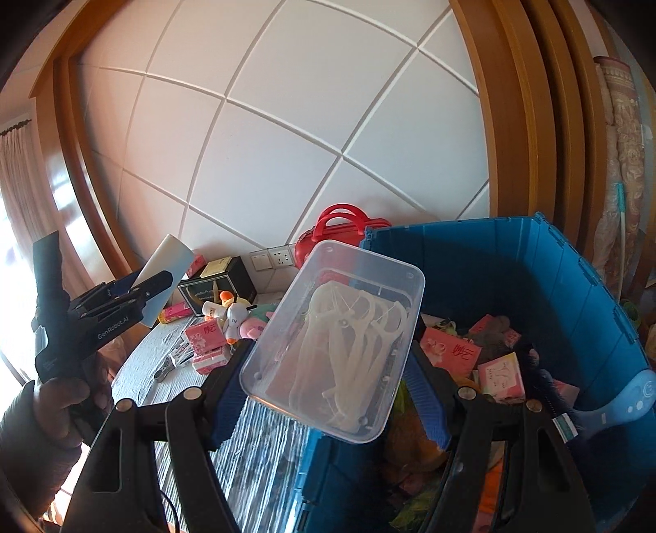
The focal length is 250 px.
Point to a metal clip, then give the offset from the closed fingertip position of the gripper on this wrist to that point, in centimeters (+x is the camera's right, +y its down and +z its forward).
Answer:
(164,369), offset (-58.2, 28.7, 59.1)

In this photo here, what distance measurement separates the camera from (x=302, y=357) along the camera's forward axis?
12.1cm

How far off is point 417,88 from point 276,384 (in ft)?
2.528

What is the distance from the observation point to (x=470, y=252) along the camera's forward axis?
48.3 centimetres

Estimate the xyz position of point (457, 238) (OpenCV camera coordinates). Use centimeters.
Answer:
(27.5, -8.5, 47.7)

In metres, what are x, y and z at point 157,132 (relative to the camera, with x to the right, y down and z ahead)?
(-0.636, -0.547, 0.661)

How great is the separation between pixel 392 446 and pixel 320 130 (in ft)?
2.498

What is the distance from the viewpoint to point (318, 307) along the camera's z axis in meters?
0.139

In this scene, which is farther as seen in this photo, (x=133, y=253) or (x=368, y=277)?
(x=133, y=253)

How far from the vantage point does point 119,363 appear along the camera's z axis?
126.4 centimetres

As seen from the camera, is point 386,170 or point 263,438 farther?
point 386,170

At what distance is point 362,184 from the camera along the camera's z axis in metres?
0.725

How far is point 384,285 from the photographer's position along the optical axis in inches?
5.85

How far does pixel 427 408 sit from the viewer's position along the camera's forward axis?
8.0cm

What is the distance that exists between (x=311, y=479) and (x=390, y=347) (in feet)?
0.463

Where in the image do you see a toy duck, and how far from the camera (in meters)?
(230, 311), 0.707 meters

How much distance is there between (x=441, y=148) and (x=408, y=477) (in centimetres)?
79.2

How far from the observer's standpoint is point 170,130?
2.161 ft

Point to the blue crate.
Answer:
[574,295]

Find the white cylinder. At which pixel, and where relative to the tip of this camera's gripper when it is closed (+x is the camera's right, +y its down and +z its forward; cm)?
[168, 266], offset (-17.3, -4.9, 10.5)

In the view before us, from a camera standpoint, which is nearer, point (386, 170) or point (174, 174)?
point (386, 170)
